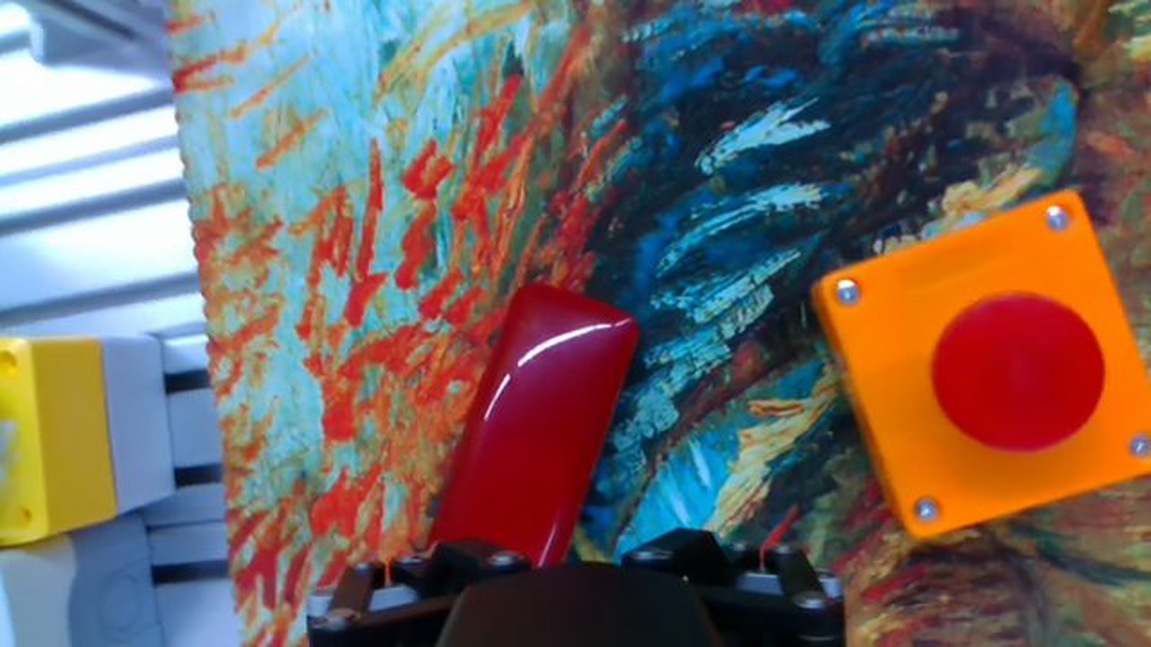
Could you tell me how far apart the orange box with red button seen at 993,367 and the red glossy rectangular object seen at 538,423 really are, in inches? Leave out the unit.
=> 6
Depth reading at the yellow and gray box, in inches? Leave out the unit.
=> 12
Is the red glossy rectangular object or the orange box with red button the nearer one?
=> orange box with red button
